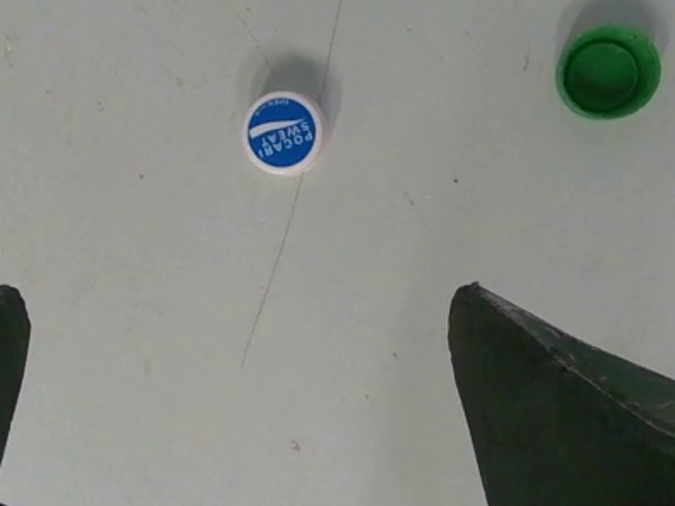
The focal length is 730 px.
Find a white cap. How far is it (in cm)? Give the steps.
Location: (282, 133)
Edges: (277, 174), (287, 94)
Apparent size = sqrt((287 - 277)**2 + (174 - 94)**2) = 81 px
Actual size ~ 2.8 cm
Depth = focal length * actual size / apparent size = 730 * 2.8 / 81 = 25.2 cm
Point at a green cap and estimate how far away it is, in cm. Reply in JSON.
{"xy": [609, 73], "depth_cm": 24.2}
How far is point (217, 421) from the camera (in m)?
0.287
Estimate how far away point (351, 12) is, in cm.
26.3
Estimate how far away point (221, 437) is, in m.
0.287
